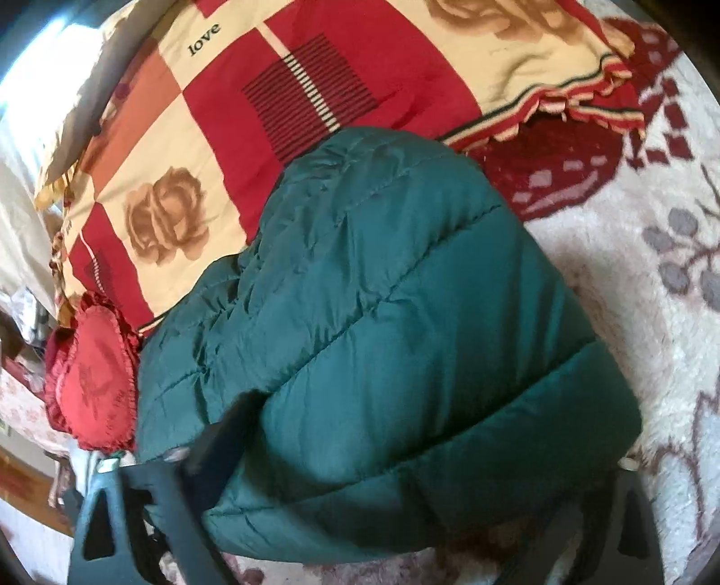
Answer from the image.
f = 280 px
i need the depth for the spot at [424, 411]
[a] 0.029 metres
[b] 0.045 metres
[c] 0.019 metres
[d] 0.068 metres

d

Tell me how far it is between the spot at [366, 342] and the spot at [440, 116].
[a] 0.112 metres
[b] 0.026 metres
[c] 0.232 metres
[d] 0.054 metres

c

Does the camera see the spot at [442, 236] at a greater distance than the spot at [440, 116]?
[a] Yes
[b] No

b

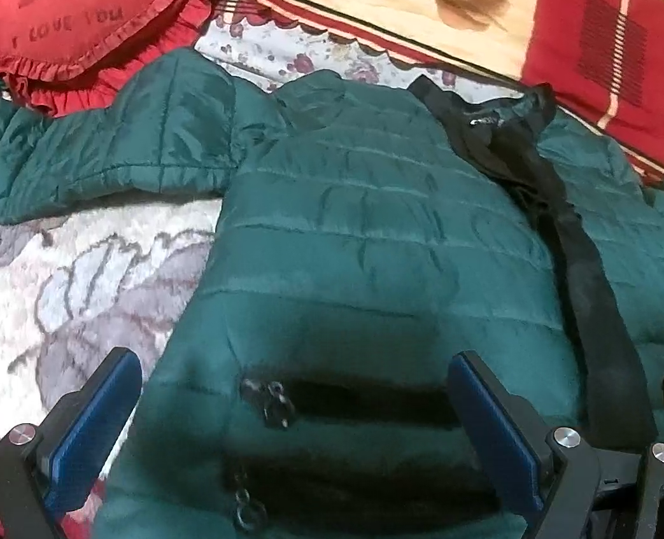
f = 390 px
i need the depth for the spot at [87, 27]
[a] 0.512 metres
[b] 0.313 metres

b

Tell me how far it is between the spot at [355, 125] and the spot at [430, 461].
[a] 0.158 metres
[b] 0.277 metres

b

Does the camera see the spot at [355, 125] at a greater distance than the spot at [141, 172]?
[a] Yes
[b] No

a

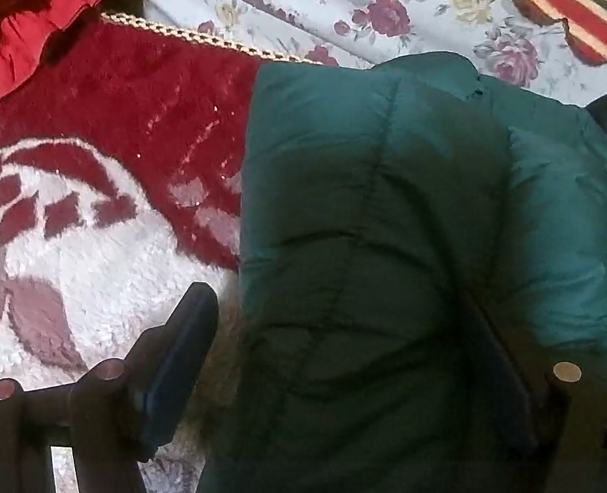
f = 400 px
i need the depth for the spot at [68, 239]
[a] 0.164 metres
[b] 0.110 metres
[c] 0.074 metres

a

Tell me how far it is between the spot at [68, 239] and the spot at [199, 188].
[a] 0.034 metres
[b] 0.068 metres
[c] 0.136 metres
[d] 0.274 metres

b

Does the camera see the spot at [532, 150] at a greater distance than the spot at [519, 37]?
[a] Yes
[b] No

b

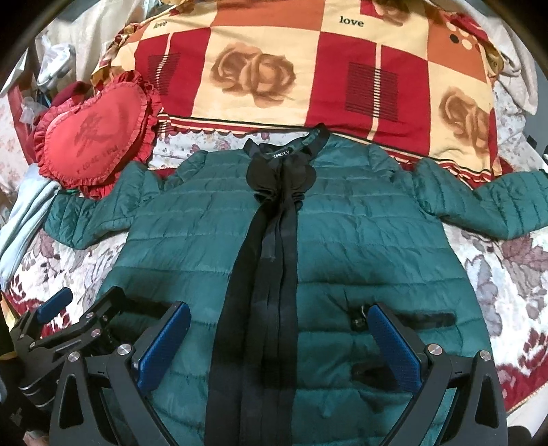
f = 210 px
i need the depth for the spot at [328, 386]
[a] 0.323 metres
[b] 0.204 metres
[c] 0.129 metres

c

Tell me how far it is between the spot at [188, 97] and the spot at [391, 178].
[a] 0.245 metres
[b] 0.481 metres

b

Does the camera see the spot at [188, 97] at a greater distance than the spot at [312, 370]?
[a] Yes
[b] No

a

